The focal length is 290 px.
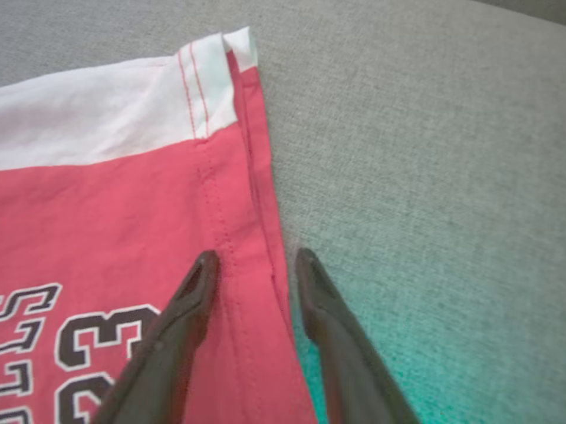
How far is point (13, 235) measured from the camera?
10.0cm

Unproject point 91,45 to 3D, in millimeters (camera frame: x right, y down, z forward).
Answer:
(-100, -88, 146)

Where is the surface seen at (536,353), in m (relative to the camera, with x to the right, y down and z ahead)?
(0.081, 0.045, 0.094)

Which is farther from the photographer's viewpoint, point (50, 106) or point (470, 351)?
point (50, 106)

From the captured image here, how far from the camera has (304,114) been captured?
0.418 ft

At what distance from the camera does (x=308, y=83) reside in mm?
134

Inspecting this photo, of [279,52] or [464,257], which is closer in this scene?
[464,257]

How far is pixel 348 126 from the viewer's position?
125 millimetres

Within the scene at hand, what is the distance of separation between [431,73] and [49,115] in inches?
6.60

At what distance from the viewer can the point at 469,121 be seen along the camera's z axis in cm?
12.7

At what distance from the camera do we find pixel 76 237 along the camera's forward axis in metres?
0.100

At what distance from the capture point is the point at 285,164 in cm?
11.7

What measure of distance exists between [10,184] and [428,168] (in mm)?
167

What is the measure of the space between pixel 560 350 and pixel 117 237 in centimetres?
15.4

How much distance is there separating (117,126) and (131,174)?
0.081 feet

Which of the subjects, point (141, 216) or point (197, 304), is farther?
point (141, 216)

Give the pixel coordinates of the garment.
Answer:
[52,212]

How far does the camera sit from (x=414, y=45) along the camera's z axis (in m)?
0.145
